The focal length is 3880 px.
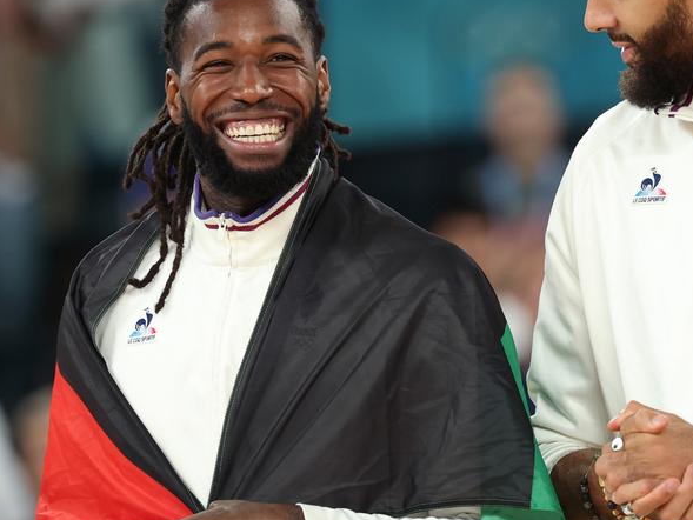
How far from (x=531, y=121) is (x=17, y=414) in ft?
11.4

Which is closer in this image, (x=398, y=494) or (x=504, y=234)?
(x=398, y=494)

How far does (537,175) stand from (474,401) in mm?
9305

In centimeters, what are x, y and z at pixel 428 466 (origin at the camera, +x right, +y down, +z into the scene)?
(15, 38, 711)

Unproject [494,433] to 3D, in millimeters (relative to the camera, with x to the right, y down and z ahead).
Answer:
(270, 316, 7067)

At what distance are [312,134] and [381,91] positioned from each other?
1025 cm

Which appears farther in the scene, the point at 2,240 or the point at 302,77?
the point at 2,240

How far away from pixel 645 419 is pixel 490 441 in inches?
13.4

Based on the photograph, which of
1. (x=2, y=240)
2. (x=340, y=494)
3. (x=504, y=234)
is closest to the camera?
(x=340, y=494)

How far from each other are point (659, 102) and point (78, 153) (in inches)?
482

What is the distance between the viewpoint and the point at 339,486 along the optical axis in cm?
702

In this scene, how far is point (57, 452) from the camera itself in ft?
25.3

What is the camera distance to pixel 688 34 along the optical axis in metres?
7.32

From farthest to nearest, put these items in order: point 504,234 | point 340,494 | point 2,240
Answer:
point 2,240, point 504,234, point 340,494

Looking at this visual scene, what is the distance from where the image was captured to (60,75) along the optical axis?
1971 centimetres

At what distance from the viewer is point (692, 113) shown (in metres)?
7.37

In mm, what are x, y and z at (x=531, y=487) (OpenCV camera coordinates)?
(335, 413, 7047)

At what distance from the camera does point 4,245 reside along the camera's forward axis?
62.5ft

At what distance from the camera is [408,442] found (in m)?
7.17

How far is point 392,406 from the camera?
7.18 meters

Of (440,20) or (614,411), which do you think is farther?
(440,20)

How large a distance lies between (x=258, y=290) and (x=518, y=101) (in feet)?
29.9

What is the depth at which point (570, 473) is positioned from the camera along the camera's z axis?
23.9ft
